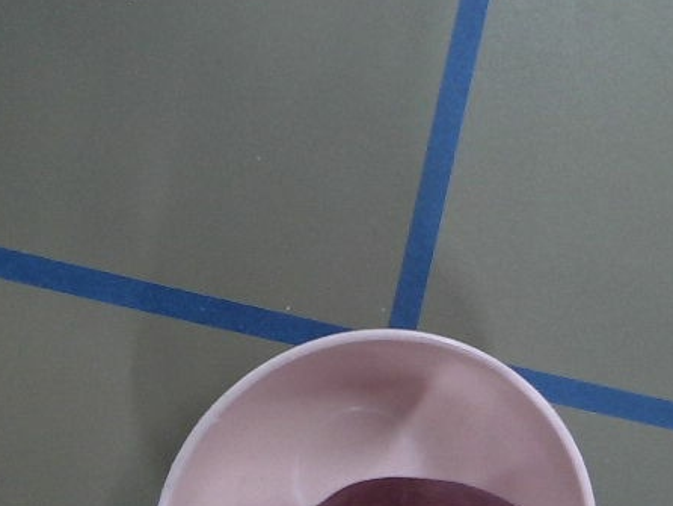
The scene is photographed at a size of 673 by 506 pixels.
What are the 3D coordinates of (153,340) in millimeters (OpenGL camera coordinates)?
(-62, -30, -239)

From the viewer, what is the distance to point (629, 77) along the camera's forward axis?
0.244 m

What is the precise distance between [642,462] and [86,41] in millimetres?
243

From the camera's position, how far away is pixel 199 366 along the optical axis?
0.240 metres

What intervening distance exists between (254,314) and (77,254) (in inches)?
2.42

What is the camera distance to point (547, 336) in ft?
0.808

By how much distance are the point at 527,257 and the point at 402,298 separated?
47 mm

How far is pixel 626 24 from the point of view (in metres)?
0.243

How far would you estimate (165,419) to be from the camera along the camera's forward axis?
0.787 ft

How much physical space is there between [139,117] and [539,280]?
0.484 ft

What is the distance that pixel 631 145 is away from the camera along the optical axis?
0.245 metres

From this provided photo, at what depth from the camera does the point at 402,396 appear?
230 mm

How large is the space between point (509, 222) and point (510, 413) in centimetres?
7.0

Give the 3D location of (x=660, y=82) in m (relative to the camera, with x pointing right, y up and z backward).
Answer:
(0.114, 0.060, -0.245)

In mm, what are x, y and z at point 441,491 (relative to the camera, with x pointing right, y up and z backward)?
(25, -57, -164)

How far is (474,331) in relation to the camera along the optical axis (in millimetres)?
245

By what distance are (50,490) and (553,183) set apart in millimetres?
202

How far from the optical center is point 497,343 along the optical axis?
24.6cm
